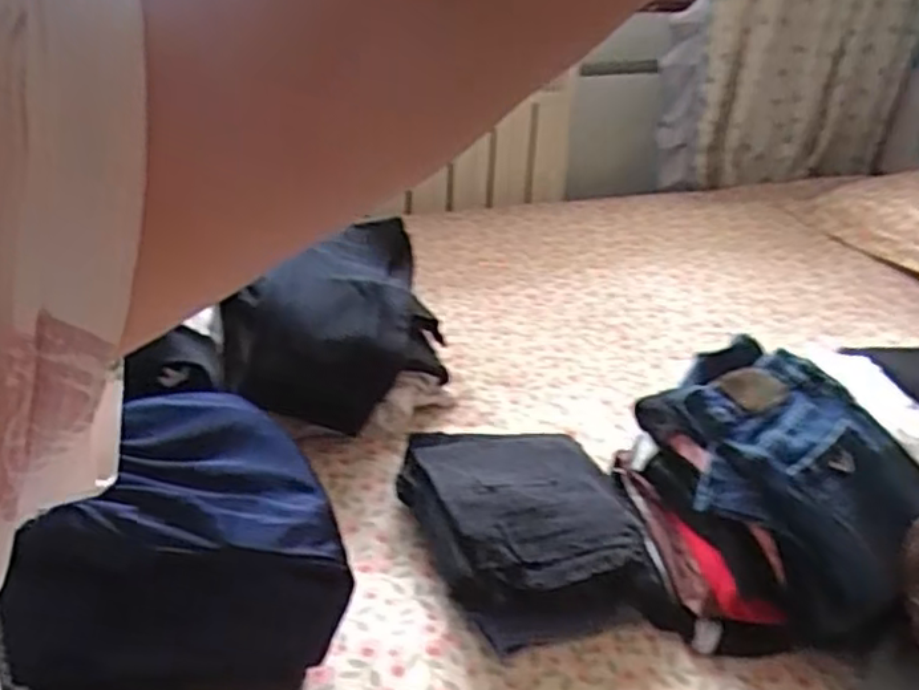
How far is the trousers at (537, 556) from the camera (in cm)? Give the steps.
Edge pixels: (410, 436), (679, 628)
Physical span ~ 35.0 cm
Span in the image = sqrt((679 - 410)**2 + (628 - 436)**2) = 330 px
Focal length ~ 830 px
Distance = focal length * physical span / span in the image = 830 * 35.0 / 330 = 88.0 cm
